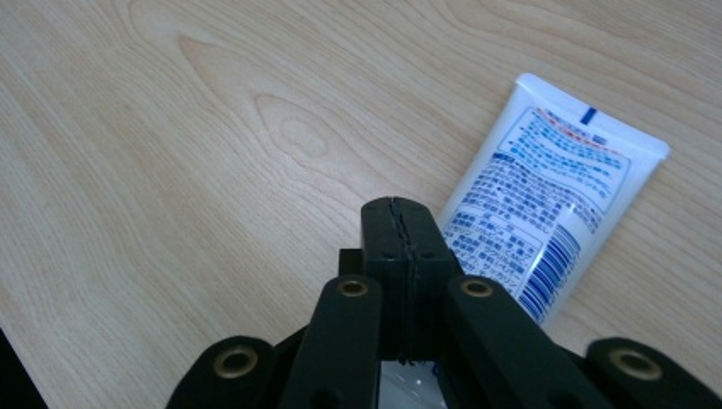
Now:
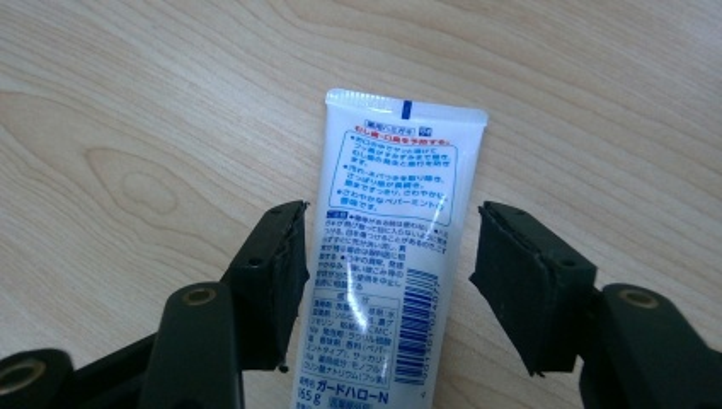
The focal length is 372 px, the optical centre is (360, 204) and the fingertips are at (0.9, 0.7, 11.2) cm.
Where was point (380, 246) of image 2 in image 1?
[537, 195]
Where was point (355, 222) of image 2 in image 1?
[518, 168]
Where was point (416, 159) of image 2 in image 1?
[586, 154]
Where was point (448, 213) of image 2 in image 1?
[607, 204]
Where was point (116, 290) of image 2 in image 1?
[256, 214]
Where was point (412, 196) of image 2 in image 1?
[578, 175]
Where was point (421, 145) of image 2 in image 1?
[593, 147]
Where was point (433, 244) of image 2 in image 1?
[586, 219]
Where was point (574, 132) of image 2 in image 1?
out of view
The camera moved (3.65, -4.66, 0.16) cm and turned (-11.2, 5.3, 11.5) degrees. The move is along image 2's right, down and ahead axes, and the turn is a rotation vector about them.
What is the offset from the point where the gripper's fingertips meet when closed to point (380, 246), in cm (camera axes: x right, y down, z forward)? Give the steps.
In image 1: (537, 195)
Lens distortion: small
With the camera's turn undone = (537, 195) rotated by (11.2, -5.3, -11.5) degrees = (489, 91)
Parallax in y = 91 - 246 = -155 px
Pixels from centre = 91 - 204 = -113 px
Depth = (focal length * move down - pixels from centre * move ahead) / parallax = (372 * (-4.66) - (-113) * 0.16) / (-155) = (-1733.52 - (-18.08)) / (-155) = -1715.44 / (-155) = 11.1 cm
Right of the camera = (x - centre x) * depth / focal length = (380 - 360) * 11.1 / 372 = 0.6 cm
Down from the camera = (y - centre y) * depth / focal length = (246 - 204) * 11.1 / 372 = 1.3 cm
Offset = (right, down, depth) - fingertips = (0.6, 1.3, 11.1) - (0.9, 0.7, 11.2) = (-0.3, 0.6, -0.1) cm
Between the fingers? yes
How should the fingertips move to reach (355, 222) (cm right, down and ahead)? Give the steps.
In image 1: (518, 168)
Lens distortion: small
With the camera's turn undone = (518, 168) rotated by (11.2, -5.3, -11.5) degrees = (468, 67)
Parallax in y = 67 - 222 = -155 px
Pixels from centre = 67 - 204 = -137 px
Depth = (focal length * move down - pixels from centre * move ahead) / parallax = (372 * (-4.66) - (-137) * 0.16) / (-155) = (-1733.52 - (-21.92)) / (-155) = -1711.6 / (-155) = 11.0 cm
Right of the camera = (x - centre x) * depth / focal length = (355 - 360) * 11.0 / 372 = -0.1 cm
Down from the camera = (y - centre y) * depth / focal length = (222 - 204) * 11.0 / 372 = 0.5 cm
Offset = (right, down, depth) - fingertips = (-0.1, 0.5, 11.0) - (0.9, 0.7, 11.2) = (-1.0, -0.2, -0.2) cm
Between the fingers? yes
